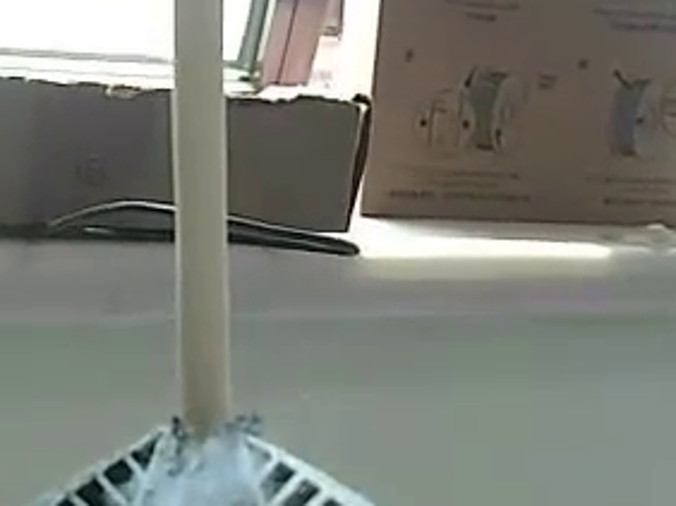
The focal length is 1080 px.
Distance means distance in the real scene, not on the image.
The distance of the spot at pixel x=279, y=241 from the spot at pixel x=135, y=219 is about 5.4 cm.
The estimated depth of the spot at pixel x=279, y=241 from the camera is 40.0 cm.
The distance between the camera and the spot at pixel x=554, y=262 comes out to 46.0 cm.
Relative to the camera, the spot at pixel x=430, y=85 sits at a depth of 50.3 cm.
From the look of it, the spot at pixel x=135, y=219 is 38.6 cm from the camera.
